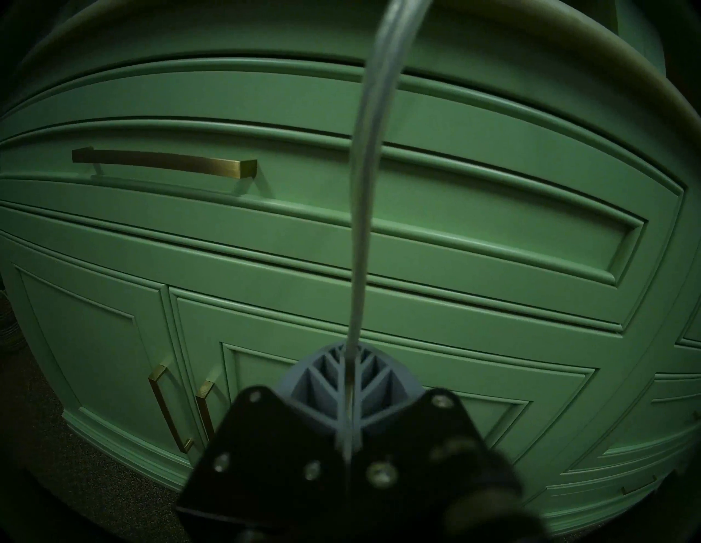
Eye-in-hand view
When pixel x=513, y=271 and pixel x=126, y=245 are compared by distance to the camera, the closer is pixel x=513, y=271.
Measured from the camera, the closer of pixel x=594, y=398 and pixel x=454, y=240 is pixel x=454, y=240.
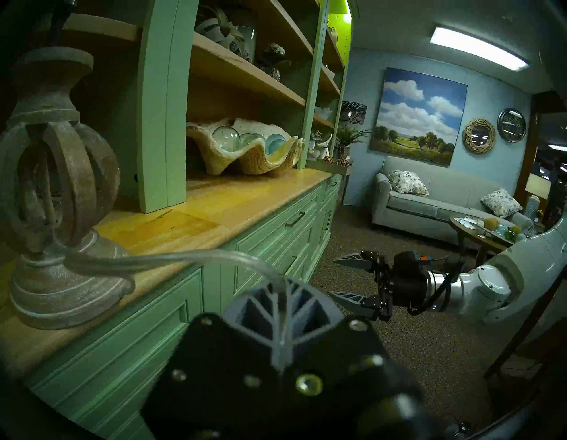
When pixel x=247, y=130 and pixel x=370, y=46 are compared by distance to the camera, the closer is pixel x=247, y=130.
Measured from the camera, the closer of pixel x=194, y=93 and pixel x=335, y=92 is pixel x=194, y=93.
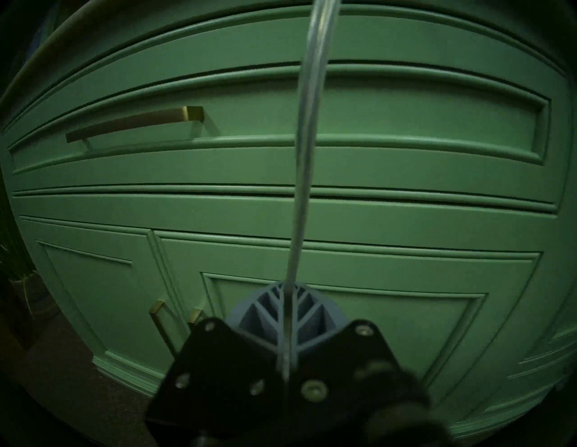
When pixel x=158, y=205 and pixel x=259, y=15 are compared by distance to the camera, the closer is pixel x=259, y=15.
Measured from the camera, the closer of pixel x=200, y=97 and pixel x=369, y=331 is pixel x=369, y=331.
